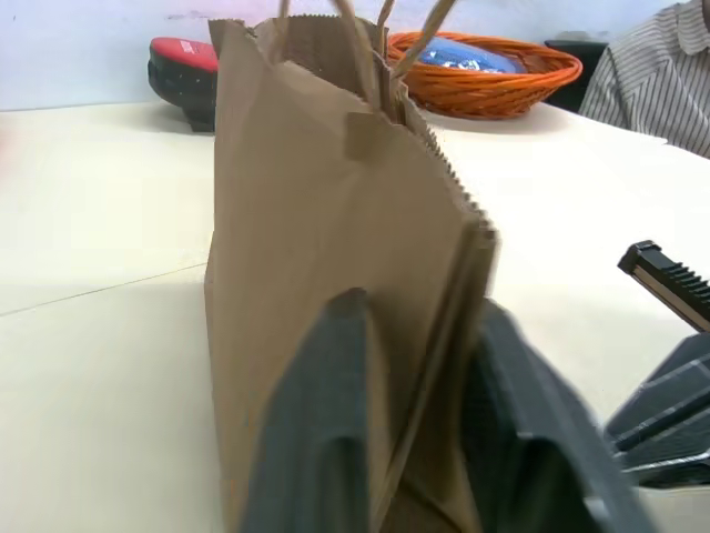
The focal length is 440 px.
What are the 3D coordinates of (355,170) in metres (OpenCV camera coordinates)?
(0.000, -0.020, 0.093)

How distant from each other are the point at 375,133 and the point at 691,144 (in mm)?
945

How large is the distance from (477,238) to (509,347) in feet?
0.06

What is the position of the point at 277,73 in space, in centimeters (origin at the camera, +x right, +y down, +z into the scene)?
(-2.1, -5.4, 12.3)

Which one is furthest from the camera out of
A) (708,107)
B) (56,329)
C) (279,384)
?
(708,107)

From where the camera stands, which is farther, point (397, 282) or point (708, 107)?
point (708, 107)

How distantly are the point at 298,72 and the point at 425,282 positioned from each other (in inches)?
3.21

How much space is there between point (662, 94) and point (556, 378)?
0.95 metres

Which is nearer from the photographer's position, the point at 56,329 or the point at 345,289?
the point at 345,289

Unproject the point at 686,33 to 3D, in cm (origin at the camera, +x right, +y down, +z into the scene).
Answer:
(59.4, -41.2, 77.3)

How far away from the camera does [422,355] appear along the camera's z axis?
0.234 ft

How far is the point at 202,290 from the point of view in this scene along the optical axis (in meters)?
0.28

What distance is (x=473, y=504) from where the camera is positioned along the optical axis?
0.07 meters

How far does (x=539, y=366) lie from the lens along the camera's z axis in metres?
0.07

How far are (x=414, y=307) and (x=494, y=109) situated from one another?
63.5 cm

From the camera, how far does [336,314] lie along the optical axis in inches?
2.81

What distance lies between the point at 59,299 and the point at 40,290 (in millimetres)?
16

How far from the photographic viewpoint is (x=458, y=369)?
0.07m

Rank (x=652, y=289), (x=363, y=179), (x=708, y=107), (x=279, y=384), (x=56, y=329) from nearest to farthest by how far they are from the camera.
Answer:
(x=279, y=384)
(x=363, y=179)
(x=652, y=289)
(x=56, y=329)
(x=708, y=107)

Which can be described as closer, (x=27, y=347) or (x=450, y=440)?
(x=450, y=440)

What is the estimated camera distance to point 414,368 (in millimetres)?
73

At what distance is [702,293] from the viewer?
15.8 centimetres

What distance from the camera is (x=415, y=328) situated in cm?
7.2
